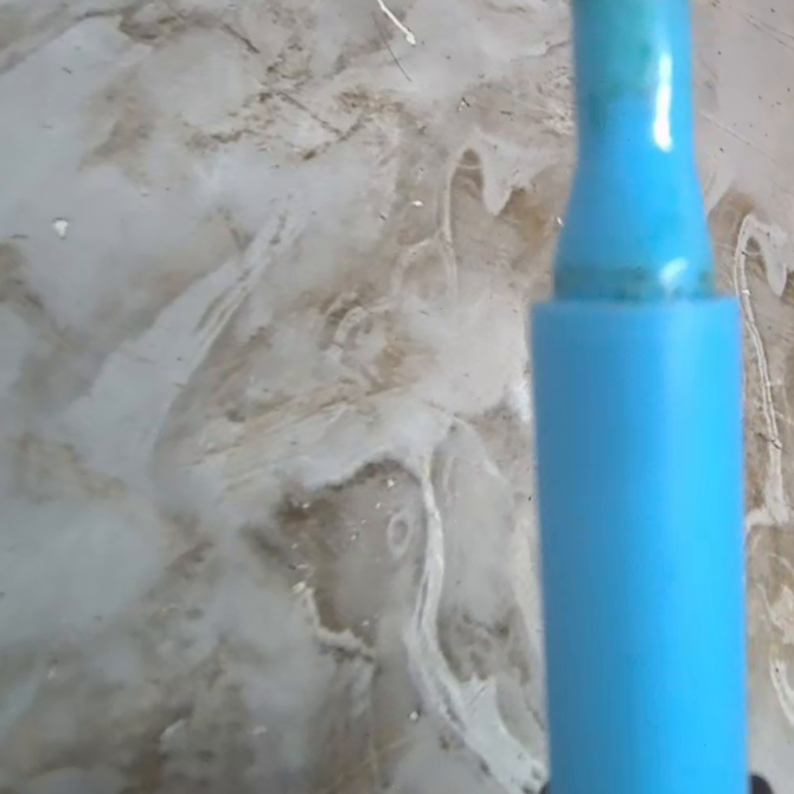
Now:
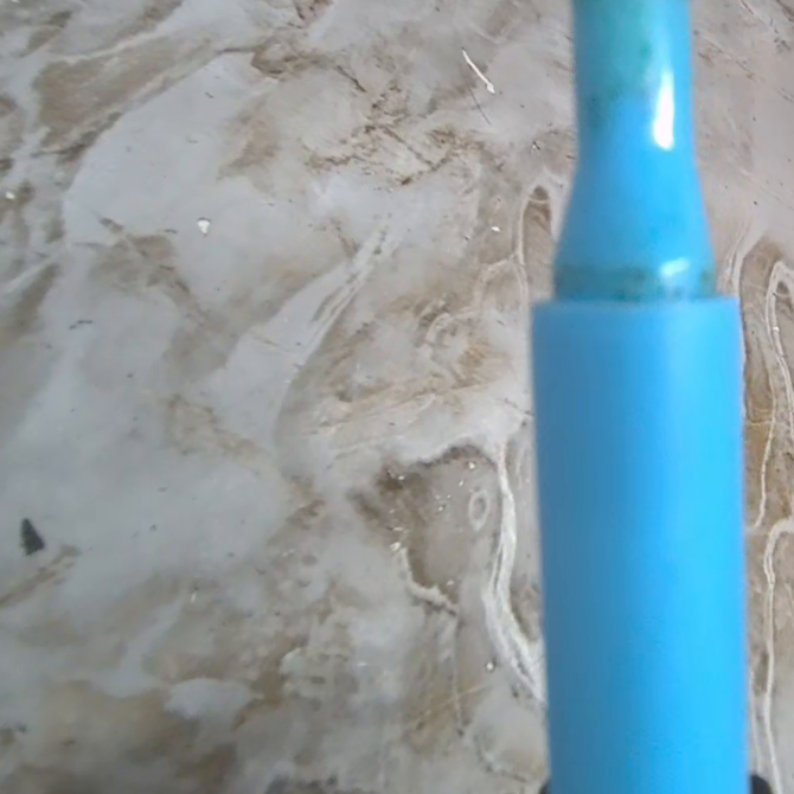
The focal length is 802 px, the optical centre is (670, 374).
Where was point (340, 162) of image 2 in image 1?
[229, 139]
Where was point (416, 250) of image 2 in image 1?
[322, 236]
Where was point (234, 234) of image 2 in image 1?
[98, 233]
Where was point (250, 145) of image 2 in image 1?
[118, 126]
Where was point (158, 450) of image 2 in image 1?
[5, 501]
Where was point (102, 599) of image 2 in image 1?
out of view
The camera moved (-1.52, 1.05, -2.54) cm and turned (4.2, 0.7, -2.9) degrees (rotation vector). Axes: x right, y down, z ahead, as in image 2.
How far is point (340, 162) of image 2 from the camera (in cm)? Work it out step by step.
In image 1: (229, 139)
Lens distortion: small, but non-square pixels can throw off triangulation
Depth by eye ≈ 22.3 cm
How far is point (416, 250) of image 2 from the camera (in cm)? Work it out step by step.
In image 1: (322, 236)
Lens distortion: small, but non-square pixels can throw off triangulation
Depth by eye ≈ 22.0 cm
